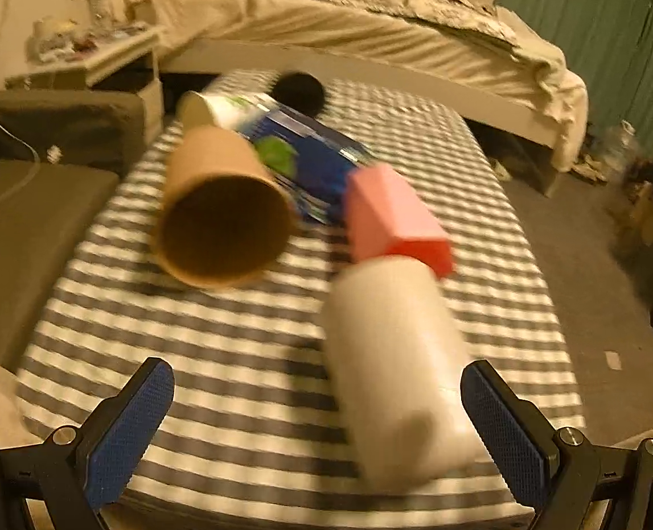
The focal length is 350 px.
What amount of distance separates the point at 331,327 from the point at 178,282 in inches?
4.60

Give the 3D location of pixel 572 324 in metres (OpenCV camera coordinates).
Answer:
(0.812, 0.196, 0.937)

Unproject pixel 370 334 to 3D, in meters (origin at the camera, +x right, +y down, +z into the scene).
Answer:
(0.020, 0.031, 0.156)

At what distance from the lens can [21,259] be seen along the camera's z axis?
0.432 metres

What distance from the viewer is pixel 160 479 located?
0.461 feet

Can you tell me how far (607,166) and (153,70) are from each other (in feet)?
9.118

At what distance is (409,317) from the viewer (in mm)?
155

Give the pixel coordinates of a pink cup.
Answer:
(395,220)

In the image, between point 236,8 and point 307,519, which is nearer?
point 307,519

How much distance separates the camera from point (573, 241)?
125.6 cm

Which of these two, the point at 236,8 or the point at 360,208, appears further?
the point at 236,8

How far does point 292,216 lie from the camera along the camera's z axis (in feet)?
0.678

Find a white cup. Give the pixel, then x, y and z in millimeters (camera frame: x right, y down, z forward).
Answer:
[399, 368], at (31, 44, 143)

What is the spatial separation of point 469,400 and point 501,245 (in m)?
0.248

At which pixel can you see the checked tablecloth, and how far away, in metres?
[238,385], 0.185 metres

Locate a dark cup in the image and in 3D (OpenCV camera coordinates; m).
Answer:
(298,92), at (-0.031, -0.197, 0.365)

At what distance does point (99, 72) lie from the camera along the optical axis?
0.739m

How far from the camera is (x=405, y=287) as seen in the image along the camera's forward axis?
16.5 centimetres

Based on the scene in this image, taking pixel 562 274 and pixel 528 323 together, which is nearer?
pixel 528 323

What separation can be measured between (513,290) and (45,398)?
355 mm

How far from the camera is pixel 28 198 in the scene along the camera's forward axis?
0.520 m

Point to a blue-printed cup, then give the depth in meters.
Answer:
(226, 112), 0.270 meters

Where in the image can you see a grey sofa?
(5, 226)
